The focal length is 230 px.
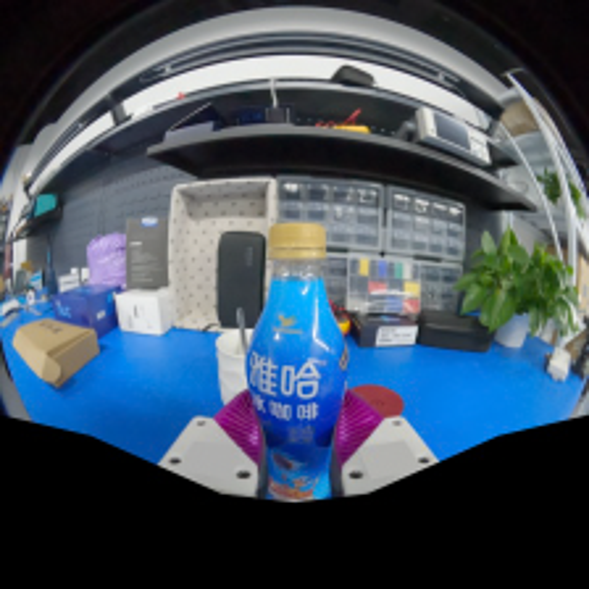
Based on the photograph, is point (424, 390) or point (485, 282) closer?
point (424, 390)

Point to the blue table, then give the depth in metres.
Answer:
(132, 395), 0.252 metres

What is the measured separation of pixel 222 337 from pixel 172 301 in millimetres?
310

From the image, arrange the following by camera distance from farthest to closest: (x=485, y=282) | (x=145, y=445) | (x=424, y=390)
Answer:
(x=485, y=282), (x=424, y=390), (x=145, y=445)

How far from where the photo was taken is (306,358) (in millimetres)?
89

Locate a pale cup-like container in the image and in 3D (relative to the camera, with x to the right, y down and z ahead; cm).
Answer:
(235,358), at (-6.5, 7.0, 23.3)

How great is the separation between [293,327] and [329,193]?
0.529 metres

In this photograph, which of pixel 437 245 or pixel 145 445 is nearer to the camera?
pixel 145 445

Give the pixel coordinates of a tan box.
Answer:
(53, 351)

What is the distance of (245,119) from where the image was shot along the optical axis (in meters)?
0.530

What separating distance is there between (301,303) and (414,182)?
0.766 meters

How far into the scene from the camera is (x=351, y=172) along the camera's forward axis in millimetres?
644

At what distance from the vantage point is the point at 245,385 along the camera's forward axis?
0.241 meters

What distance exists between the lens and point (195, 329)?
0.514m

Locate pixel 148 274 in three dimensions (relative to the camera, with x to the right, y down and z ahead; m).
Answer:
(-0.395, -0.049, 0.523)

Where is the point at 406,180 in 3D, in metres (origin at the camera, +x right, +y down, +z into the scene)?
(0.364, -0.374, 0.628)

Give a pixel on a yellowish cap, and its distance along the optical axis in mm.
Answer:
[301, 243], 93 mm

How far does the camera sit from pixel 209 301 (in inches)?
23.21

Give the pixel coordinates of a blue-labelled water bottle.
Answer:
(295,369)

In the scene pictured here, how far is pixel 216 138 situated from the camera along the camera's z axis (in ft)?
1.273

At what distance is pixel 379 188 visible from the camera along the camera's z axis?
1.730 feet

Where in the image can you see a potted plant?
[519,285]

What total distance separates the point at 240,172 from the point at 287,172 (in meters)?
0.158
